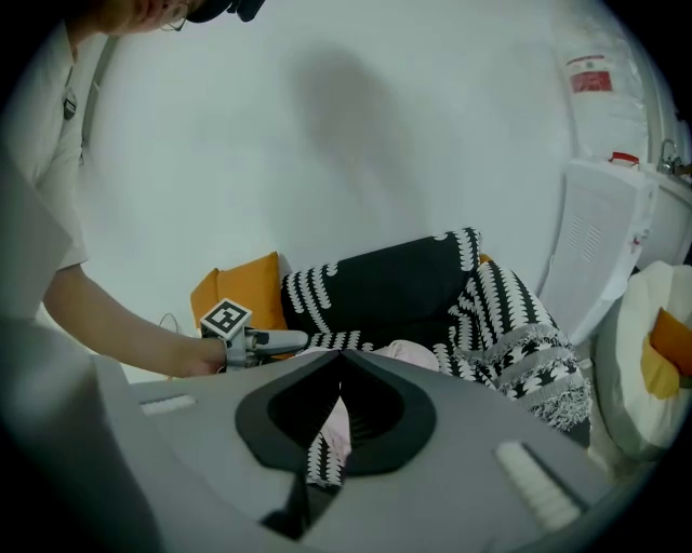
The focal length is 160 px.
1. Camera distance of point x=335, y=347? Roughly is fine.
711 mm.
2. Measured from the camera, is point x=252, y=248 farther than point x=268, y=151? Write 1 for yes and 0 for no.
1
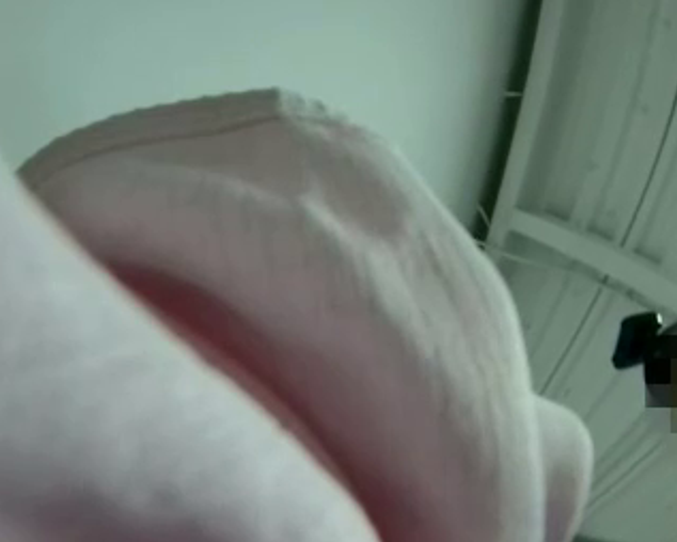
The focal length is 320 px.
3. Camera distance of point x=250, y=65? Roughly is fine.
939 mm.
